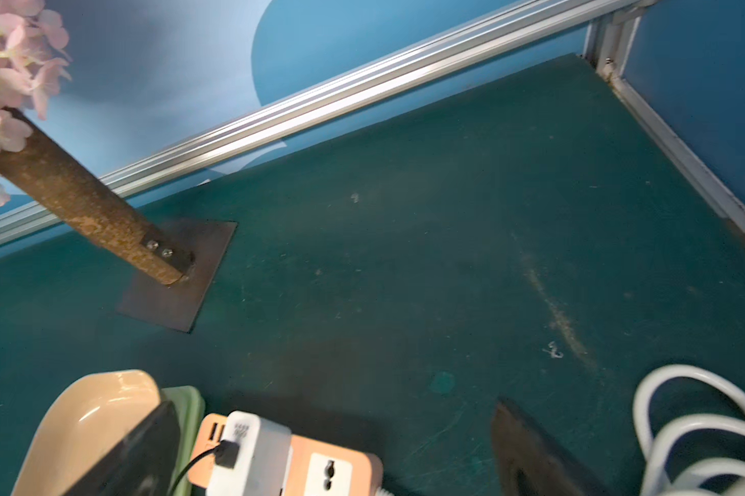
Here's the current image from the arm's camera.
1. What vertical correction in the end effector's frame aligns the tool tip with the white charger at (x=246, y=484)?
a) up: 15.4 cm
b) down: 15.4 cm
b) down: 15.4 cm
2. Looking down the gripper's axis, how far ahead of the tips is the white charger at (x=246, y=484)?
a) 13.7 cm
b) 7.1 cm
b) 7.1 cm
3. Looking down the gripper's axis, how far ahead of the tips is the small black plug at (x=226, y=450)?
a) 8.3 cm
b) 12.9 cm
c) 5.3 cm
a) 8.3 cm
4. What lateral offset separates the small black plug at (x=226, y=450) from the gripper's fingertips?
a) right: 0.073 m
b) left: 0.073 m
b) left: 0.073 m
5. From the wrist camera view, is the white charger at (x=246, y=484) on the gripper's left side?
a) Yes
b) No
a) Yes
